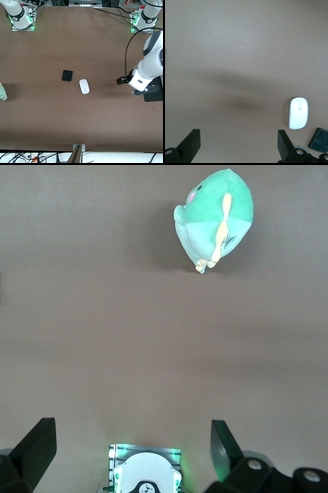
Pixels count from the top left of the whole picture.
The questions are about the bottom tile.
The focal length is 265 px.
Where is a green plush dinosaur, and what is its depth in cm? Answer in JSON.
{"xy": [214, 217], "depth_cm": 37.4}
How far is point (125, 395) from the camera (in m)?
0.669
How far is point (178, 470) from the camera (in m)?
0.732
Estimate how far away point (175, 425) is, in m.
0.688
